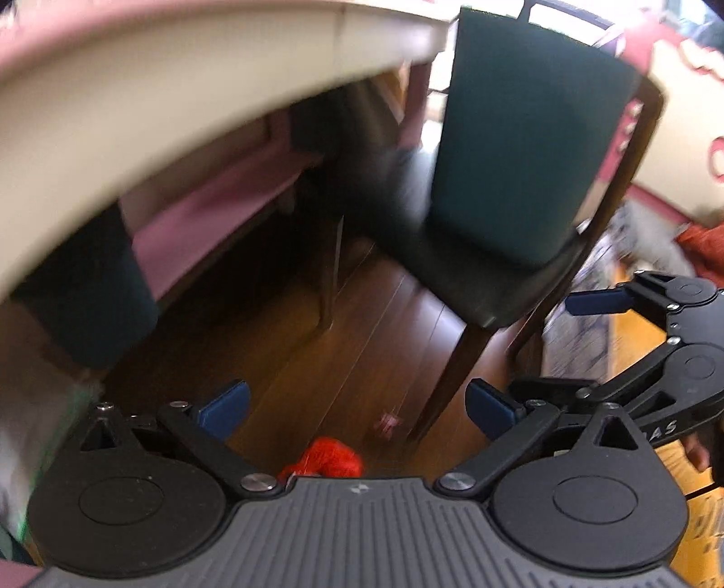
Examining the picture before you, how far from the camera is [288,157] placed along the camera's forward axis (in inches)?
39.40

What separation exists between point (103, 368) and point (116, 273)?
21.4 centimetres

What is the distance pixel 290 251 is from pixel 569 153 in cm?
88.7

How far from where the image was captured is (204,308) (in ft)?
2.892

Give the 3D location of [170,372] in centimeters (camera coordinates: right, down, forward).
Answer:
(-47.6, 18.3, 74.3)

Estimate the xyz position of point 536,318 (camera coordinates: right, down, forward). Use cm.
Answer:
(41.8, 4.4, 72.8)

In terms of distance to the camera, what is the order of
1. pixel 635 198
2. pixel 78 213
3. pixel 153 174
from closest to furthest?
1. pixel 78 213
2. pixel 635 198
3. pixel 153 174

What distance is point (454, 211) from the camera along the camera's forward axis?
0.412 metres

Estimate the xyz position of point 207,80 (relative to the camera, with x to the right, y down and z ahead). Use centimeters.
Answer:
(-8.4, -12.0, 14.4)

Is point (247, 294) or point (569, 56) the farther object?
point (247, 294)

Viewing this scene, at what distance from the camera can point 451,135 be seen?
0.353 metres

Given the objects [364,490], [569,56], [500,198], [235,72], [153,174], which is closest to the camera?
[364,490]

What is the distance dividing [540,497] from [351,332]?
2.678 ft

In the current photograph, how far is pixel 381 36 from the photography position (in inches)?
10.83

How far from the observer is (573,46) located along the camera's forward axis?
19.9cm

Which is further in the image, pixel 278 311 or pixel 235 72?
pixel 278 311

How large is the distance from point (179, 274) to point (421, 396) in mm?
602

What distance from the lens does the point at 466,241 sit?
428 millimetres

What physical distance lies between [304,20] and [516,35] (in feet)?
0.667

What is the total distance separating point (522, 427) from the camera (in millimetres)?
79

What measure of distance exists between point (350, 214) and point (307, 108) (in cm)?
65.4

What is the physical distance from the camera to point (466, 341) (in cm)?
43.3

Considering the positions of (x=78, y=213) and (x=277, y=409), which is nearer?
(x=78, y=213)
